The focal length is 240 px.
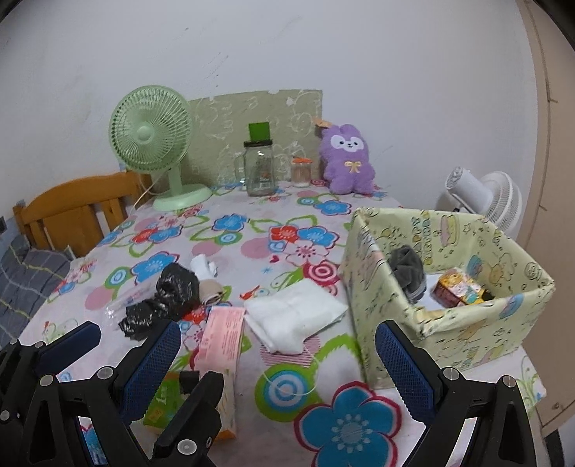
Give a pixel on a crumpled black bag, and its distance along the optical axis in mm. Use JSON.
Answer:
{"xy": [166, 299], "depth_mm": 232}

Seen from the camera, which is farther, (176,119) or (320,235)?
(176,119)

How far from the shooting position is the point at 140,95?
390 millimetres

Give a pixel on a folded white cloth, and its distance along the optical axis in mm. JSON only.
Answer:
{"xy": [295, 314], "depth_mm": 209}

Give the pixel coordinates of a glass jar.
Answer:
[260, 169]

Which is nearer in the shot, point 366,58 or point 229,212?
point 229,212

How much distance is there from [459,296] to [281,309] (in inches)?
7.73

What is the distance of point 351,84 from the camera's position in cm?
59.7

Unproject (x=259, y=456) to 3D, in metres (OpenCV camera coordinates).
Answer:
(-0.018, 0.158, 0.115)

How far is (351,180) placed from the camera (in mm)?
578

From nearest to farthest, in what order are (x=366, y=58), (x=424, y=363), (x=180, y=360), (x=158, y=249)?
1. (x=424, y=363)
2. (x=180, y=360)
3. (x=158, y=249)
4. (x=366, y=58)

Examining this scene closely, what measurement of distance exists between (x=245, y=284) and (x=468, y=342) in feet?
0.828

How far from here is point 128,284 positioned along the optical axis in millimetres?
297

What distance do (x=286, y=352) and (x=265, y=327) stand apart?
0.098ft

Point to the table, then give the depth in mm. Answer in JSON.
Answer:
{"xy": [240, 236], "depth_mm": 412}

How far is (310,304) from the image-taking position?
8.83 inches

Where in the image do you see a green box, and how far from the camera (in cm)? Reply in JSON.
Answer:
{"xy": [162, 404], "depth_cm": 12.8}

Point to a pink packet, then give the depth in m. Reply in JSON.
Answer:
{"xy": [221, 338], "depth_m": 0.208}

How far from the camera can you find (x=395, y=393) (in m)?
0.154

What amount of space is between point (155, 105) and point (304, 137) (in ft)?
1.389

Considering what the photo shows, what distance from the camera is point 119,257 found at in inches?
14.40

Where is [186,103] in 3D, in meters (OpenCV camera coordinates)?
(-0.214, -0.289, 0.436)

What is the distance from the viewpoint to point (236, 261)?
34.3cm
